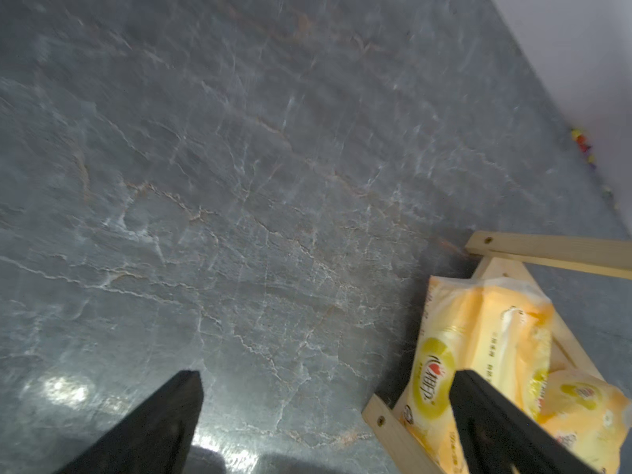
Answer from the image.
**Report the depth value at the surface at (274, 122). (Unit: mm)**
176 millimetres.

**Now find how far the surface at (605, 130) is from the surface at (350, 401). (Unit: mm)**
387 millimetres.

**Estimate how far the surface at (610, 363) lies from the surface at (504, 331) in the physical scene. (Unit: mm)**
324 millimetres.

**Answer this for the image: the surface at (610, 363) closer to the camera than the surface at (489, 211)?**
No.

**Does the camera see the surface at (350, 401) at a greater distance than the surface at (504, 331)?**
Yes.

**Who is nearer to the camera, the surface at (152, 377) or the surface at (605, 130)?**
The surface at (152, 377).

